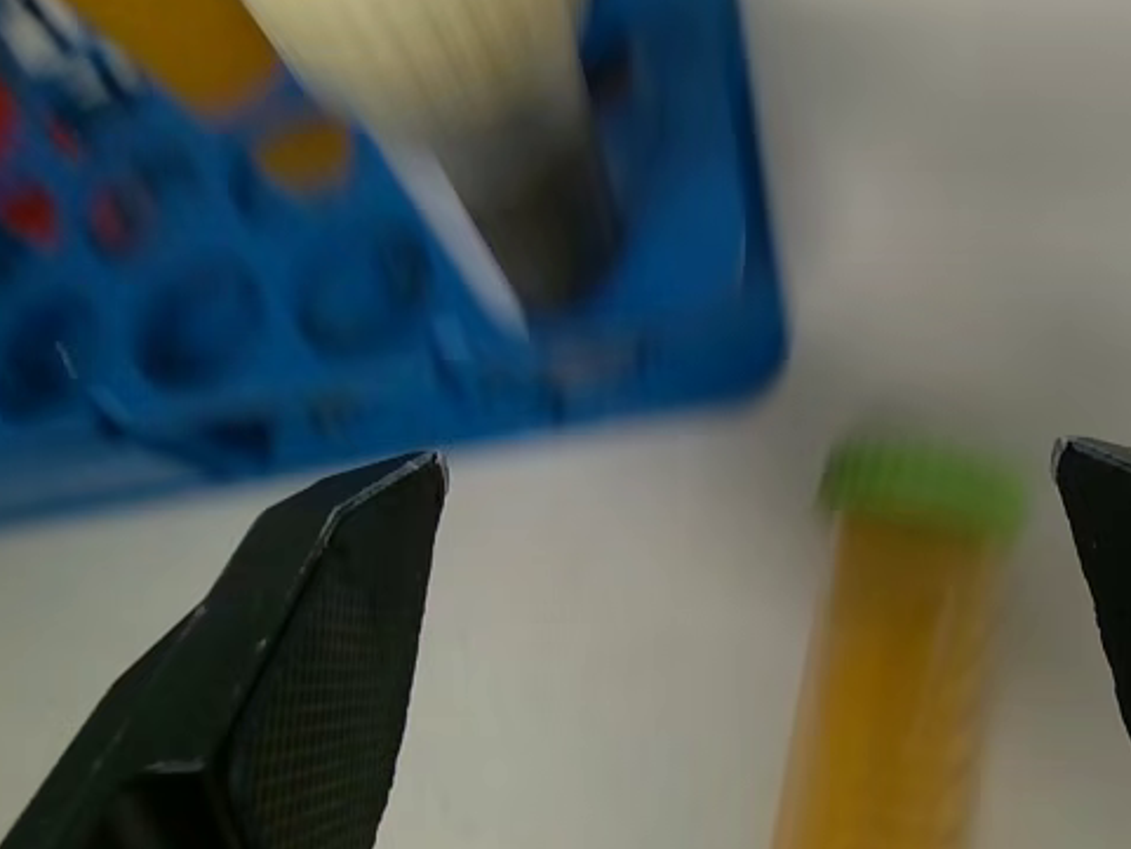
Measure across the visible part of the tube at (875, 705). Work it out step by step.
Physical span ≈ 3.1 cm
Edge pixels: (799, 694), (978, 720)
Apparent span = √((978 − 799)² + (720 − 694)²) = 181 px
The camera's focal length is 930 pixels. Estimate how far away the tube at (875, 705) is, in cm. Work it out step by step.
Distance = focal length × physical span ÷ apparent span = 930 × 3.1 ÷ 181 = 15.9 cm
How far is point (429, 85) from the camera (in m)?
0.10
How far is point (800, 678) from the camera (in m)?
0.17
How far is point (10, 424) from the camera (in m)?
0.18
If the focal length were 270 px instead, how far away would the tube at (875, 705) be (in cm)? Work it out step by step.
Distance = focal length × physical span ÷ apparent span = 270 × 3.1 ÷ 181 = 4.6 cm
